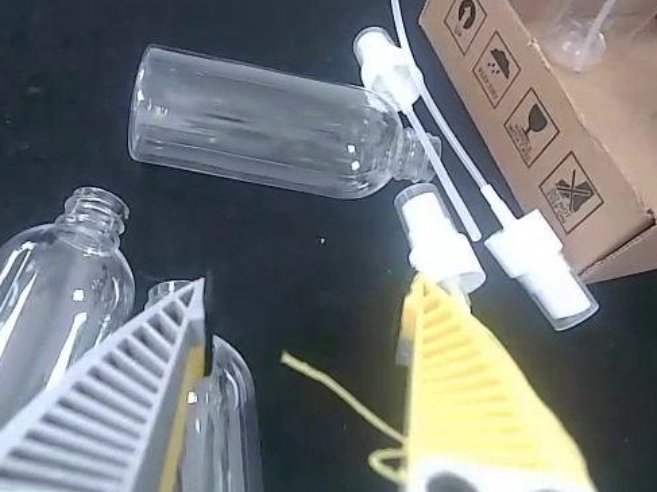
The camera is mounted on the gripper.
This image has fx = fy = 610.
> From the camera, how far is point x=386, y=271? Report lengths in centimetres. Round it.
24
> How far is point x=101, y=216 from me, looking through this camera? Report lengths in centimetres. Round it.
19
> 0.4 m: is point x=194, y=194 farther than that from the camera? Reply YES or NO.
NO
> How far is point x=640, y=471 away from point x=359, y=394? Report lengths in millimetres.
98
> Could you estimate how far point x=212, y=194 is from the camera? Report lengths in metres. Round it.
0.24
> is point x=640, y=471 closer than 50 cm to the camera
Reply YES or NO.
YES
